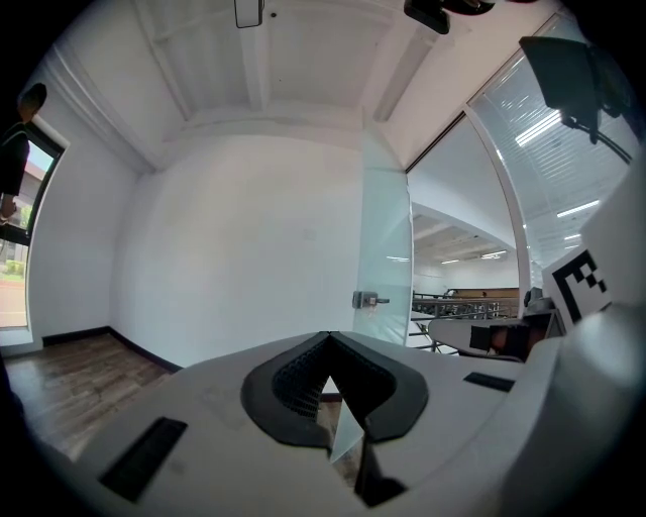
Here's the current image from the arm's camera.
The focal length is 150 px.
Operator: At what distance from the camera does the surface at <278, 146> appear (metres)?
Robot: 1.324
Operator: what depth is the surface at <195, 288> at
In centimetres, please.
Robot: 102.6
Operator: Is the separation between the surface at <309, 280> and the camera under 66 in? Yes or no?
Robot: yes
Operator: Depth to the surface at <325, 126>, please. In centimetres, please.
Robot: 150.9
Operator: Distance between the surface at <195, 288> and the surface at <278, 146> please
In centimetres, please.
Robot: 154.4
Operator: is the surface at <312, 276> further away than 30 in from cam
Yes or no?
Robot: yes
